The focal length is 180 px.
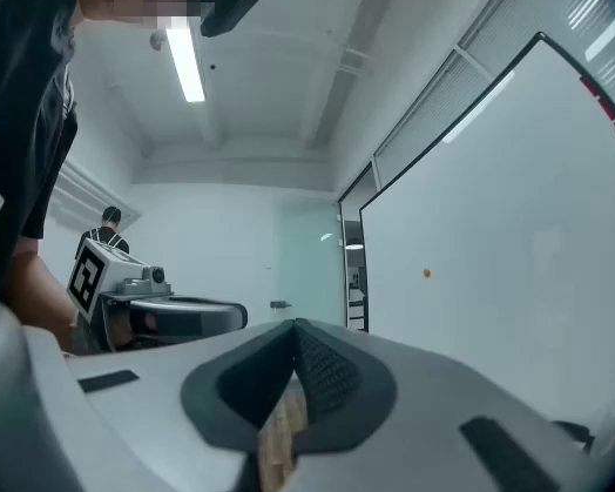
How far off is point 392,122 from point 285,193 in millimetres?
1527

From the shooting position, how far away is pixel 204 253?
1978 millimetres

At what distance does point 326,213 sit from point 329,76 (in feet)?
5.53

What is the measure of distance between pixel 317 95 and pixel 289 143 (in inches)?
41.80

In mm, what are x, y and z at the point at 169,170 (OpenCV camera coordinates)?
(-2197, -1177, 2199)

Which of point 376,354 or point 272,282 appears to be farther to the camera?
point 272,282

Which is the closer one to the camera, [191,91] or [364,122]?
[191,91]

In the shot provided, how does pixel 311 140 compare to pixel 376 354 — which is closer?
pixel 376 354

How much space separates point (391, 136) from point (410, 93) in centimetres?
38.8

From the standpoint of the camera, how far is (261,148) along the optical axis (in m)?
2.57

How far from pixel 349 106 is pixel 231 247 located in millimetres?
2393

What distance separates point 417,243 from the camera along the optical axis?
2.277 ft

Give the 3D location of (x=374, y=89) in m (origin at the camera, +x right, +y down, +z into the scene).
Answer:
(0.709, -1.534, 1.342)

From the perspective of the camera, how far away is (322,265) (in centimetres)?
223.2

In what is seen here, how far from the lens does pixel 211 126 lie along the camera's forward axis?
1.92 m

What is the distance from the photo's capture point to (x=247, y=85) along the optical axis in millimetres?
1636

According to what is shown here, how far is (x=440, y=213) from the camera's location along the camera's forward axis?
0.57 metres

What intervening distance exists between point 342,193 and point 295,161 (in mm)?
1025

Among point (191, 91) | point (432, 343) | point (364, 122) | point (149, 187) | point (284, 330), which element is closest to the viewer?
point (284, 330)

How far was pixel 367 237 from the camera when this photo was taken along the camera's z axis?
1107mm

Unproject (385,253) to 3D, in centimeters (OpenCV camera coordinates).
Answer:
(41.9, 4.1, 92.1)

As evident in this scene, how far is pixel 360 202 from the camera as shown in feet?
8.90

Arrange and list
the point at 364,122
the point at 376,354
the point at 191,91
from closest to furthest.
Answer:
the point at 376,354
the point at 191,91
the point at 364,122
